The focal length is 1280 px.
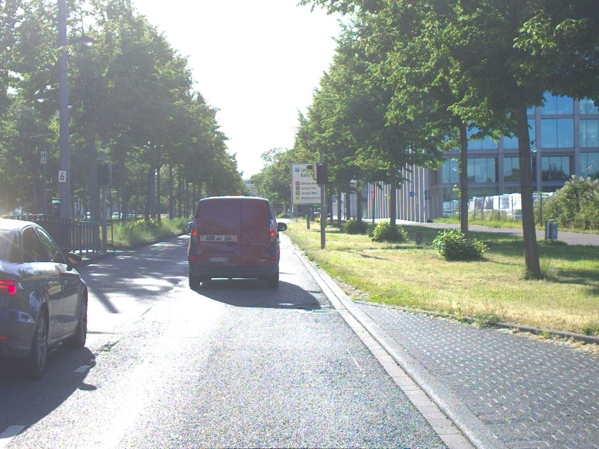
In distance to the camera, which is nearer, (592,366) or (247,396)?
(247,396)

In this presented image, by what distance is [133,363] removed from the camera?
42.4 feet

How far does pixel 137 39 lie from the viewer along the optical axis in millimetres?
48034

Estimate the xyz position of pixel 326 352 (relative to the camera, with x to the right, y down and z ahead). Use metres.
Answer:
(0.30, 1.40, 14.20)

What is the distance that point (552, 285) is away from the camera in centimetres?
2646

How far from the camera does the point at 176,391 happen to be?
426 inches

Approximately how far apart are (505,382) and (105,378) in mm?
3627

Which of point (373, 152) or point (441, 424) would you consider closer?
point (441, 424)

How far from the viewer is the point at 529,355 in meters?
13.0

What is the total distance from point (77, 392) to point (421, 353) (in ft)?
13.6

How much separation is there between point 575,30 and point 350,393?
861cm

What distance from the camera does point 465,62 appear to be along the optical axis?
30.3m

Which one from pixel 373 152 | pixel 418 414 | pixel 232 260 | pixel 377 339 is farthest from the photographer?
pixel 373 152

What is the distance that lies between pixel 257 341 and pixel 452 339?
232 centimetres

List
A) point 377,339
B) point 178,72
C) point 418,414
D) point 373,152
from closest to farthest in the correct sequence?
point 418,414, point 377,339, point 178,72, point 373,152

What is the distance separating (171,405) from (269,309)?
34.7 feet

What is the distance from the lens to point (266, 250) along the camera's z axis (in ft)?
78.0

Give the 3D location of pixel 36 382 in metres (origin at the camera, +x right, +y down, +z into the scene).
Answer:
(-2.18, 1.30, 10.58)

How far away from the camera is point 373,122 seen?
55.9 m

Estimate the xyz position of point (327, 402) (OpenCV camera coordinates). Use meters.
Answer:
(0.23, 1.43, 10.39)

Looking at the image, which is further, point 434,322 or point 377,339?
point 434,322

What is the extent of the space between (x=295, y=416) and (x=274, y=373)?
2610mm

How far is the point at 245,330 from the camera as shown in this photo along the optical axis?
1673 cm
